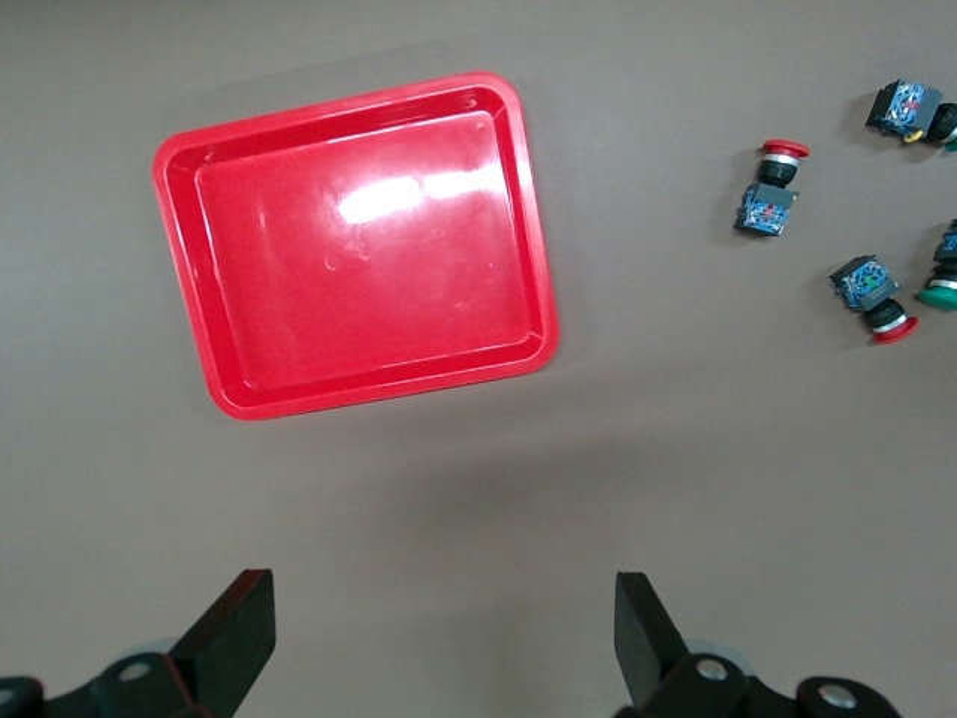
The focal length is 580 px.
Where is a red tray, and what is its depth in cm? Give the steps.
Position in the image: (356, 243)
Opposite edges: (181, 286), (537, 215)
Size in the image = sqrt((537 - 181)**2 + (286 - 215)**2) = 363 px
Actual size ~ 33.2 cm
Depth = focal length * actual size / size in the image = 580 * 33.2 / 363 = 53.0 cm
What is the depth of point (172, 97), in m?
0.527
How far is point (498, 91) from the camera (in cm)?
48.9
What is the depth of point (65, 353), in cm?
57.1
